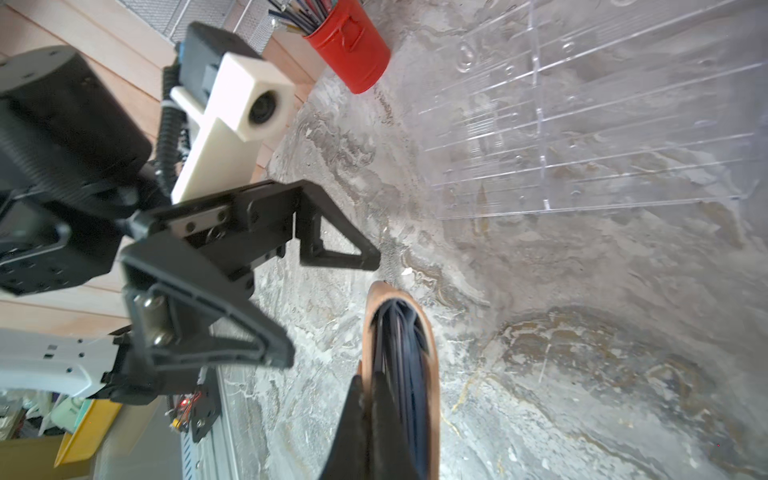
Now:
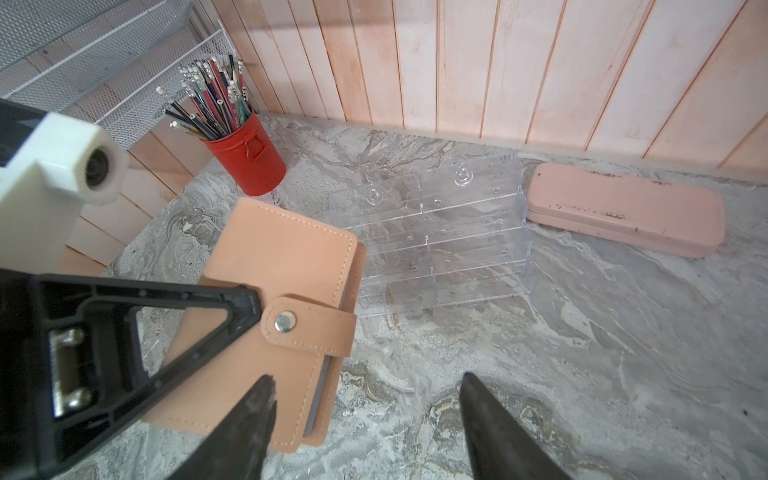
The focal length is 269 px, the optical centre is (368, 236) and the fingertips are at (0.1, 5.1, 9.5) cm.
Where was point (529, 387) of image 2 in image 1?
[679, 341]
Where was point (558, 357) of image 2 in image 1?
[766, 310]
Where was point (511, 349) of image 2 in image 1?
[663, 282]
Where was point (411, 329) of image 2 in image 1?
[501, 238]
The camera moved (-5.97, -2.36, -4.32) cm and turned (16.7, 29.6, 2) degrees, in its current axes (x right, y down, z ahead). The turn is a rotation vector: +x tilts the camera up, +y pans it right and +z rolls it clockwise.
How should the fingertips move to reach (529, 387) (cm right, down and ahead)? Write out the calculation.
Same point in image 1: (679, 341)
Lens distortion: small
Without the rotation = (679, 341) rotated by (-16.7, -29.6, -2) degrees = (486, 382)
Parallax in x = 486 − 529 = -43 px
Pixels from centre = 486 − 368 = 118 px
Depth = (focal length × move right − pixels from centre × move ahead) / parallax = (269 × (-5.97) − 118 × (-4.32)) / (-43) = (-1605.93 − (-509.76)) / (-43) = -1096.17 / (-43) = 25.5 cm
Right of the camera ≈ 15.3 cm
Down from the camera ≈ 13.4 cm
Offset = (right, down, depth) − fingertips = (15.3, 13.4, 25.5) − (0.1, 5.1, 9.5) = (15.2, 8.3, 16.0) cm
Is that point where the fingertips would close? no
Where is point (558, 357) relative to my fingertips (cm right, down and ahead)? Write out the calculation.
Same point in image 1: (766, 310)
Lens distortion: small
Without the rotation = (766, 310) rotated by (-16.7, -29.6, -2) degrees = (519, 346)
Parallax in x = 519 − 558 = -39 px
Pixels from centre = 519 − 368 = 151 px
Depth = (focal length × move right − pixels from centre × move ahead) / parallax = (269 × (-5.97) − 151 × (-4.32)) / (-39) = (-1605.93 − (-652.32)) / (-39) = -953.61 / (-39) = 24.5 cm
Right of the camera ≈ 17.3 cm
Down from the camera ≈ 10.4 cm
Offset = (right, down, depth) − fingertips = (17.3, 10.4, 24.5) − (0.1, 5.1, 9.5) = (17.2, 5.3, 15.0) cm
Is that point where the fingertips would close? no
